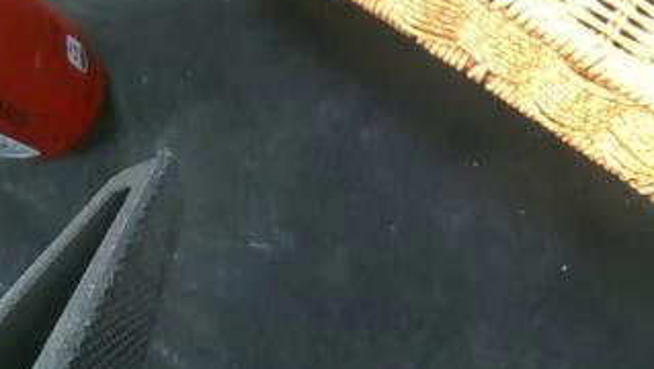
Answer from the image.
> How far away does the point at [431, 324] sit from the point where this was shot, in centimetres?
22.1 cm.
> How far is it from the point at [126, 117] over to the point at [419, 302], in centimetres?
12.9 cm.
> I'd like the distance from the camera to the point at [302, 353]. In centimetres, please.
22.6 cm.
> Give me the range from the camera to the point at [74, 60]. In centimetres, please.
24.0 cm.
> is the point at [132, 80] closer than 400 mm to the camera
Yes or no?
Yes.
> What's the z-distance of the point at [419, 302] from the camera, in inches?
8.8 in.
